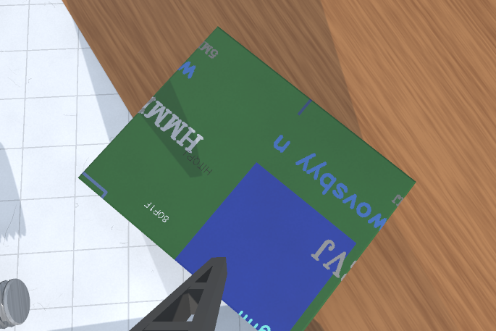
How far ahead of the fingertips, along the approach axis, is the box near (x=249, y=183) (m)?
around 0.030 m

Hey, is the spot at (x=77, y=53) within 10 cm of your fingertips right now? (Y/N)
N

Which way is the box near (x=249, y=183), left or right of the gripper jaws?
left

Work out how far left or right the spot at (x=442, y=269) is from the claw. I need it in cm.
4.0 cm right

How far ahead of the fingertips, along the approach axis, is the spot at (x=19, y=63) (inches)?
around 4.3 in

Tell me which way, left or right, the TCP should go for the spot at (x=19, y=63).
left

